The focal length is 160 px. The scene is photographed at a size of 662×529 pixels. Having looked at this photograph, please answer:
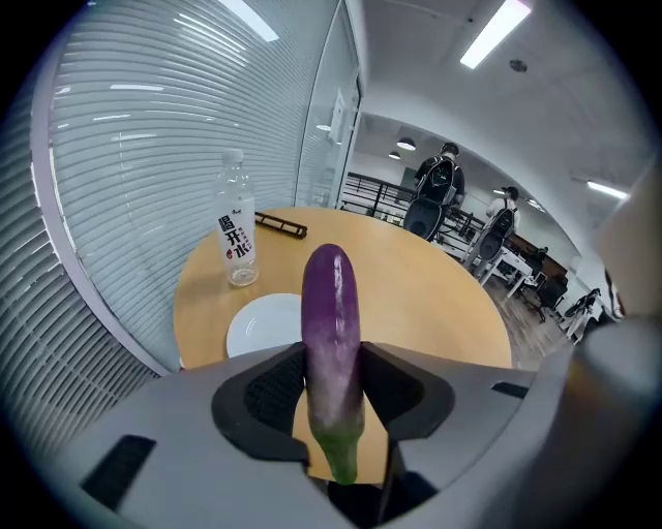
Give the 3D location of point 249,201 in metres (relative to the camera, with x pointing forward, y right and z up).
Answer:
(0.204, -0.118, 0.092)

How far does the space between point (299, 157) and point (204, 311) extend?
1048mm

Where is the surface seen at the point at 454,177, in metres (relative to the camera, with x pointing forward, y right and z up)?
(1.182, 1.218, 0.867)

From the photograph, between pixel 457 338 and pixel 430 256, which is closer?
pixel 457 338

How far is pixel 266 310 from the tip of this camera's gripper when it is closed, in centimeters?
16.9

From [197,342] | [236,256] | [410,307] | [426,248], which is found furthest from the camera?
[426,248]

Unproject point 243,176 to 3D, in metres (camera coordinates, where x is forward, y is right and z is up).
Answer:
(0.187, -0.124, 0.126)

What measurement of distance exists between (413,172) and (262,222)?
4.53 m

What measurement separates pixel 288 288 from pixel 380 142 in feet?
15.01

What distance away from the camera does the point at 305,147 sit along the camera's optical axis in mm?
901

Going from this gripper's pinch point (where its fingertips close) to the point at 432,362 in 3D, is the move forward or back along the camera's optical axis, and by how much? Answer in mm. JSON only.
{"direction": "back", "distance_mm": 50}

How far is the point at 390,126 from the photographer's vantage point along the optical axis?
114.08 inches

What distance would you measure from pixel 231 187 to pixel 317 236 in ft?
1.16

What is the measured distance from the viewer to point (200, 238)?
430 mm

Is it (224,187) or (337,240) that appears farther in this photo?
(337,240)

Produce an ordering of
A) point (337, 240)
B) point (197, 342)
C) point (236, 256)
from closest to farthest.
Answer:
point (197, 342), point (236, 256), point (337, 240)

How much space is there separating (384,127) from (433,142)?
51.44 inches

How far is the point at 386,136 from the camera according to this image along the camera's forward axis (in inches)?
124.22

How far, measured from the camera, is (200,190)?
373mm

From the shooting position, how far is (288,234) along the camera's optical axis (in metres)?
0.49

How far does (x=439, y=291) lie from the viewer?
1.247 feet

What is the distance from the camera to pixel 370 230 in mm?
681

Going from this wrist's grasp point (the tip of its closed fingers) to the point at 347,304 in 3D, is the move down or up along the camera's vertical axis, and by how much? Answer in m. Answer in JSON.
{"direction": "up", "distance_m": 0.026}

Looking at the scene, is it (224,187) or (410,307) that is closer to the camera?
(224,187)

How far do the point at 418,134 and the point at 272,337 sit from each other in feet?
15.55

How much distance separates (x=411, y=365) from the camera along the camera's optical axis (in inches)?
2.41

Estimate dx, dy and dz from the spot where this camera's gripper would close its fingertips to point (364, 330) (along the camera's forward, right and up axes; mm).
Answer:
(137, 48, -56)
